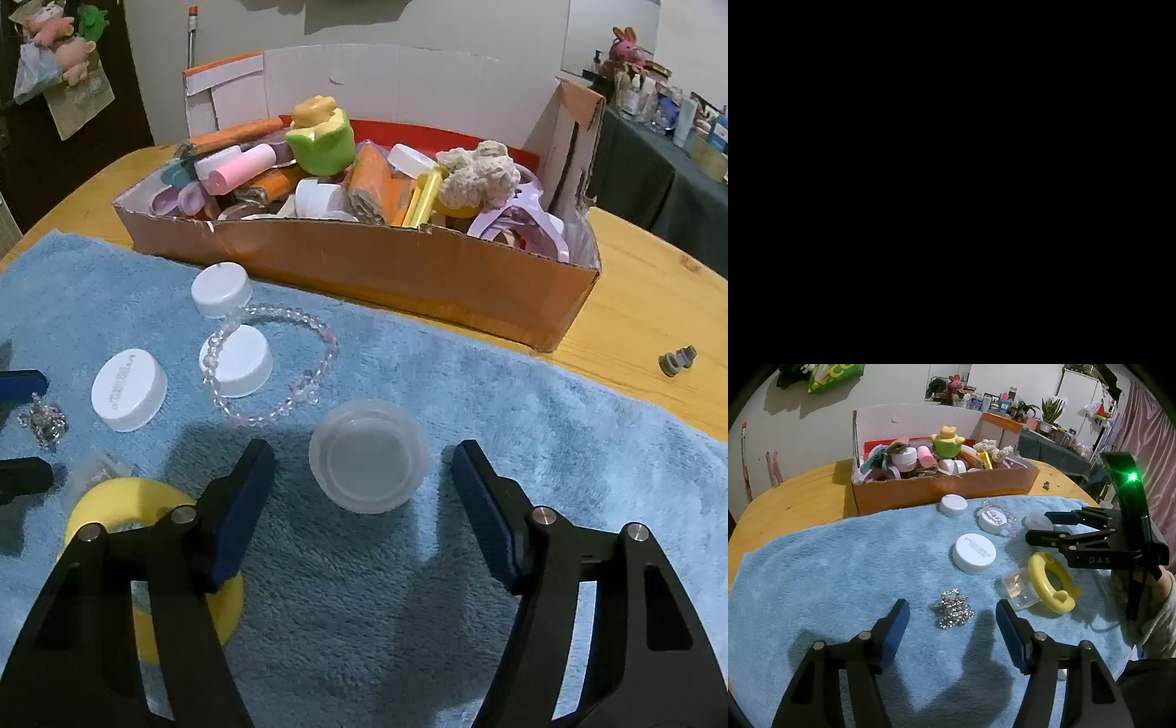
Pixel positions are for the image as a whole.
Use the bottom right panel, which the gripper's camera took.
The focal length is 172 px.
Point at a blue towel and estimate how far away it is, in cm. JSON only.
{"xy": [826, 566], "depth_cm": 12.6}
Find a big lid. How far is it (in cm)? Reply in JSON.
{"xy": [973, 553], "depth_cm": 14.7}
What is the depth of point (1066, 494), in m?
0.343
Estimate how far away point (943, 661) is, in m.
0.101
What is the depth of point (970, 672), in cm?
9.9
